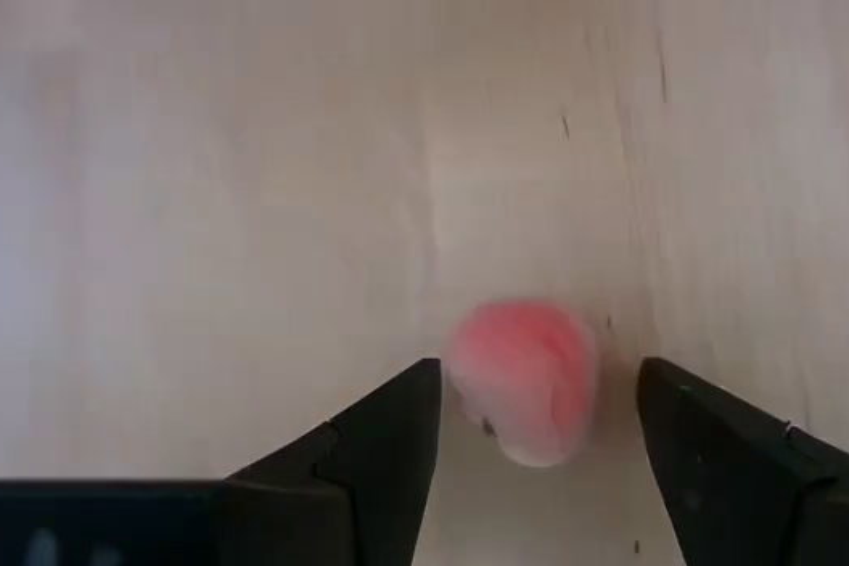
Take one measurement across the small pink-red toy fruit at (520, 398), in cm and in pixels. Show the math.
Real size ≈ 3.3 cm
Edge pixels: (520, 299), (520, 463)
Size in the image = 463 - 299 = 164 px
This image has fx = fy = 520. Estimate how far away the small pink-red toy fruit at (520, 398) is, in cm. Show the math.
Depth = focal length * real size / size in the image = 520 * 3.3 / 164 = 10.5 cm
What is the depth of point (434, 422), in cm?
8.5
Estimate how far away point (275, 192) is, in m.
0.130
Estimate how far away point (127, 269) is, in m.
0.133
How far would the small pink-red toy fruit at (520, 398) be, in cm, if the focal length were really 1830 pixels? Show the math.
Depth = focal length * real size / size in the image = 1830 * 3.3 / 164 = 36.8 cm
